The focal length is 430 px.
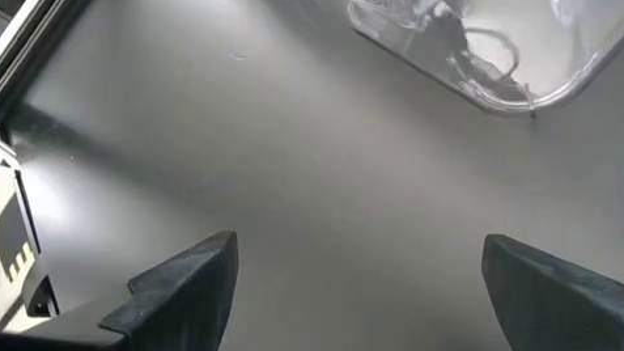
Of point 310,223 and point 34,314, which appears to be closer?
point 310,223

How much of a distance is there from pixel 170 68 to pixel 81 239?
149 millimetres

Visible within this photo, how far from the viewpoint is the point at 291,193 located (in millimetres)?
235

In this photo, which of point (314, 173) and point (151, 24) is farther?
point (151, 24)

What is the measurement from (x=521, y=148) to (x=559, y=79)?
0.034 m

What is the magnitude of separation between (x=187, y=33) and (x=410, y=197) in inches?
9.56

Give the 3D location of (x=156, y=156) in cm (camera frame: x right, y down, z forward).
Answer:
(-11.4, -1.4, 31.2)

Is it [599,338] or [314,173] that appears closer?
[599,338]

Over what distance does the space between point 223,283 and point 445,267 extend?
0.373ft

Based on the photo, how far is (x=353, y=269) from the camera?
0.200 m

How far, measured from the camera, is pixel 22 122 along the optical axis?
46.2 centimetres

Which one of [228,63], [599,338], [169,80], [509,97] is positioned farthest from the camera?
[169,80]

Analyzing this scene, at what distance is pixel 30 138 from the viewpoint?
438 mm

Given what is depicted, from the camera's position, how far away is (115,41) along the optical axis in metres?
0.409

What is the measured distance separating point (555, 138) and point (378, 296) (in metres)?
0.100

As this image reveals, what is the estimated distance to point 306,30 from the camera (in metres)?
0.270

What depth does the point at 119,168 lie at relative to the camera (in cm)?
33.3

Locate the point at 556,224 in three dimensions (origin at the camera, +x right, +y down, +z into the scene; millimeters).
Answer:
(94, 19, 160)

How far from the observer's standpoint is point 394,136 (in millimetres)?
211

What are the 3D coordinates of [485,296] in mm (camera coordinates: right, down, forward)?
(69, 48, 166)

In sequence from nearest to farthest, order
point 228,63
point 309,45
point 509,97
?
1. point 509,97
2. point 309,45
3. point 228,63

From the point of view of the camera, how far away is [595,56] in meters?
0.171

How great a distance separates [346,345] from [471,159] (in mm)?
100
